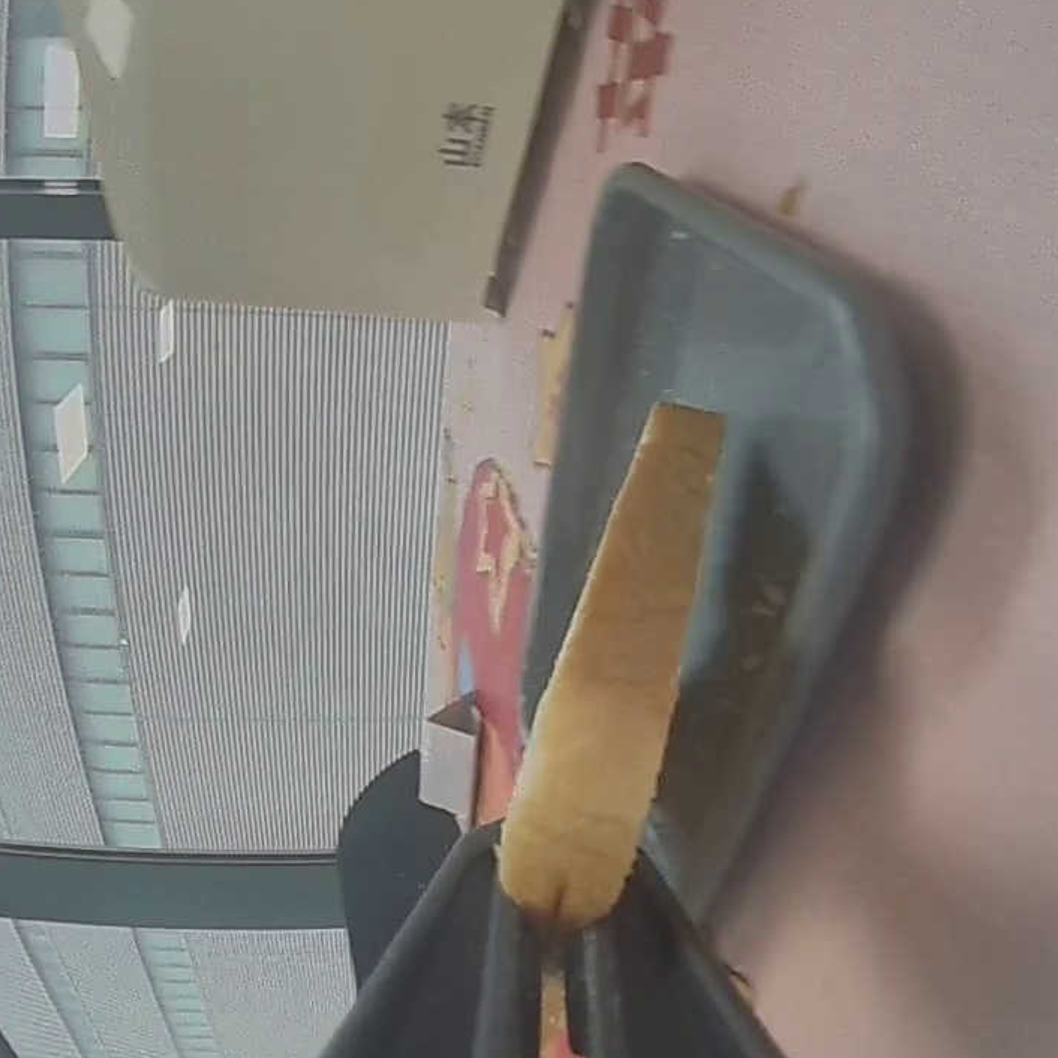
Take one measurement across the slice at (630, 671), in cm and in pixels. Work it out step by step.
Actual size ≈ 1.3 cm
Edges: (559, 651), (679, 685)
Apparent size = √((679 - 559)² + (685 - 651)²) = 125 px
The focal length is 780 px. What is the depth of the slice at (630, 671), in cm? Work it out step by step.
Distance = focal length × actual size / apparent size = 780 × 1.3 / 125 = 8.1 cm
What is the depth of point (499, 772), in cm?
32.1
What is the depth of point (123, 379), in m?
1.180
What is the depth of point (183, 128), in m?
0.229
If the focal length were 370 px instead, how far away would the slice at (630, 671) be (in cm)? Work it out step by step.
Distance = focal length × actual size / apparent size = 370 × 1.3 / 125 = 3.8 cm
